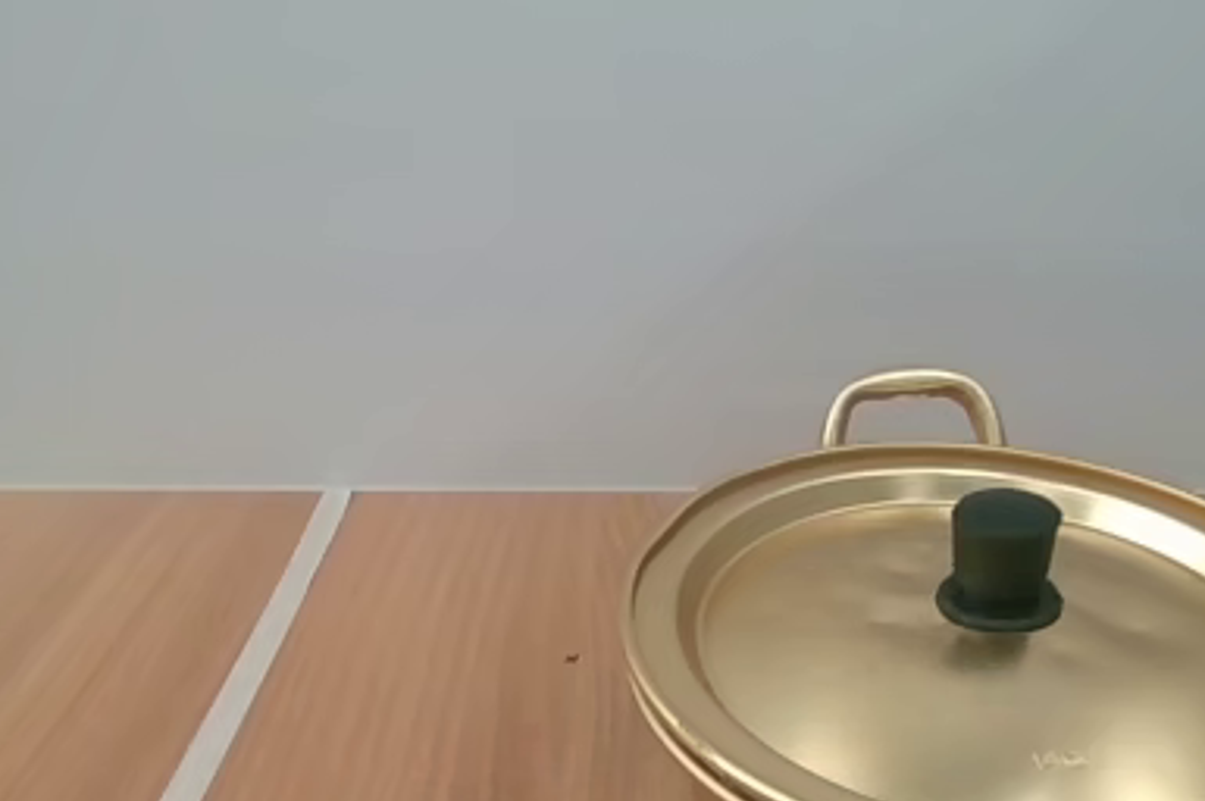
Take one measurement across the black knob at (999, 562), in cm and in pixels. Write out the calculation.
Real span ≈ 3.1 cm
Endpoints: (999, 489), (999, 630)
Apparent span = 630 - 489 = 141 px
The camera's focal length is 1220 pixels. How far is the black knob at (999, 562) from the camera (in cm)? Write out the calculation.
Distance = focal length × real span / apparent span = 1220 × 3.1 / 141 = 26.8 cm
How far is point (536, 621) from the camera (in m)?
0.417
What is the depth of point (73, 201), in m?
0.446
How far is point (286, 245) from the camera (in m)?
0.452
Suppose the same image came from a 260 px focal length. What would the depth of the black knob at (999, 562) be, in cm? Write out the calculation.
Distance = focal length × real span / apparent span = 260 × 3.1 / 141 = 5.7 cm
